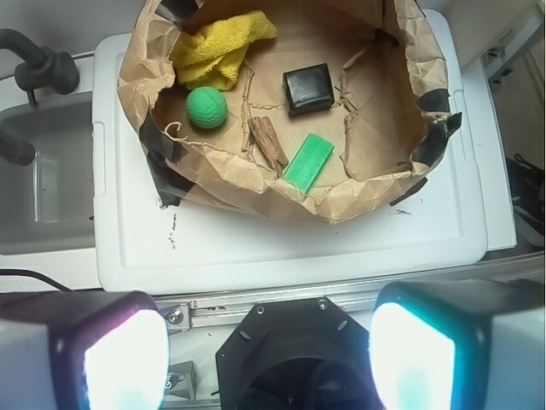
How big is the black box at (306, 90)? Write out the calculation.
True size ≈ 4.7 cm
Edges: (286, 95), (331, 85)
Size in the image = √((331 - 286)² + (95 - 85)²) = 46 px
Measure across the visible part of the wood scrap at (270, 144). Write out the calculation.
True size ≈ 2.1 cm
Edges: (260, 149), (278, 141)
Size in the image = √((278 - 260)² + (149 - 141)²) = 20 px
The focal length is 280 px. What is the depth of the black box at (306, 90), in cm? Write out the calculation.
Depth = focal length × true size / size in the image = 280 × 4.7 / 46 = 28.6 cm
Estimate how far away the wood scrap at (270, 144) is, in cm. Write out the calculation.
Depth = focal length × true size / size in the image = 280 × 2.1 / 20 = 29.4 cm
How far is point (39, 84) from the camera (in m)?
0.291
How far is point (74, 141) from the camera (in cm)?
30.5
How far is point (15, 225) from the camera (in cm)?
29.9
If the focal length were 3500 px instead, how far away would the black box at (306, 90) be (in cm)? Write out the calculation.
Depth = focal length × true size / size in the image = 3500 × 4.7 / 46 = 357.6 cm
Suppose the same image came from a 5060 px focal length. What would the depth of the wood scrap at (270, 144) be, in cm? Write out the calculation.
Depth = focal length × true size / size in the image = 5060 × 2.1 / 20 = 531.3 cm
